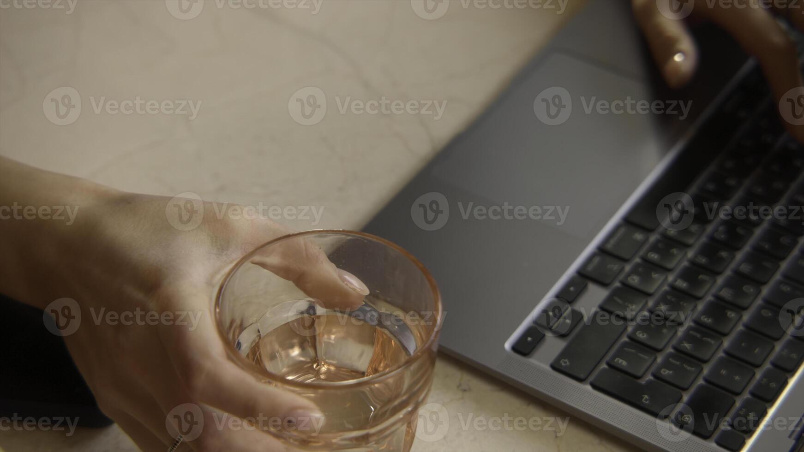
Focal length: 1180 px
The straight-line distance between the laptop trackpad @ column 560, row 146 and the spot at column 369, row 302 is 18.9 cm.
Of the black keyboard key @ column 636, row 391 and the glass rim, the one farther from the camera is the black keyboard key.
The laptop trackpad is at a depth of 55.5 cm.
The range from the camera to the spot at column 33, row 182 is 48.1 cm.
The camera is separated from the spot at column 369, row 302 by 39.9 cm.
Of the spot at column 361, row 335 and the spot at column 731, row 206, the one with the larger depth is the spot at column 731, row 206.
